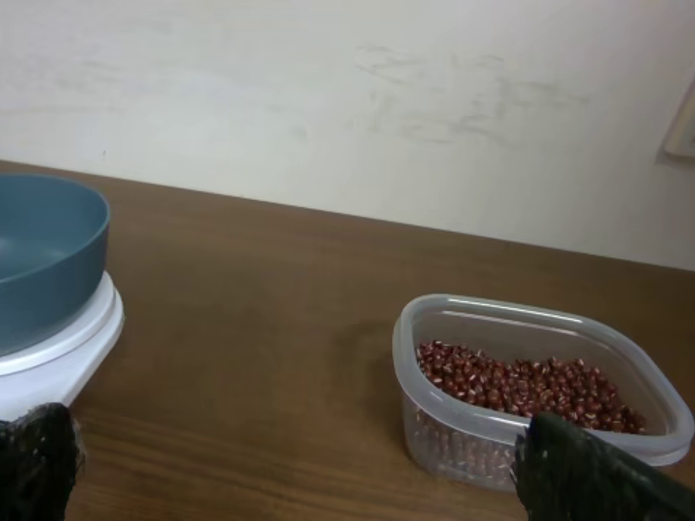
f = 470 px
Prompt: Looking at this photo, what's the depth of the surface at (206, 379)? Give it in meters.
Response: Around 0.331 meters.

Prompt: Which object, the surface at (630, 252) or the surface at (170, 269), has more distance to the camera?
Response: Looks like the surface at (630, 252).

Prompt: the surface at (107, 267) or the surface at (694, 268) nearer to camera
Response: The surface at (107, 267) is closer.

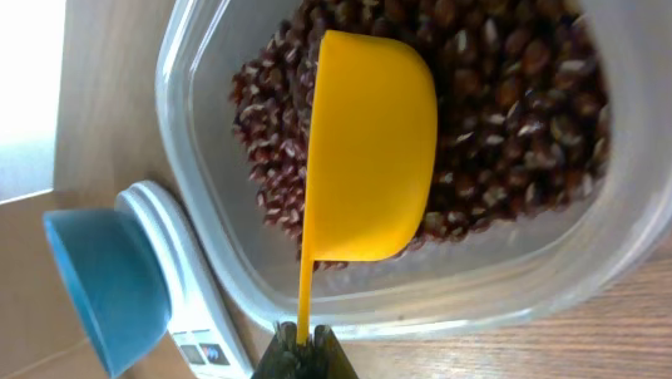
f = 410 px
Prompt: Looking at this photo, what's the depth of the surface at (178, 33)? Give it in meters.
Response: Around 0.137 meters.

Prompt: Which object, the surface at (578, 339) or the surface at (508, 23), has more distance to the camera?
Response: Looks like the surface at (578, 339).

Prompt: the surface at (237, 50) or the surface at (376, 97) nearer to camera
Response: The surface at (376, 97) is closer.

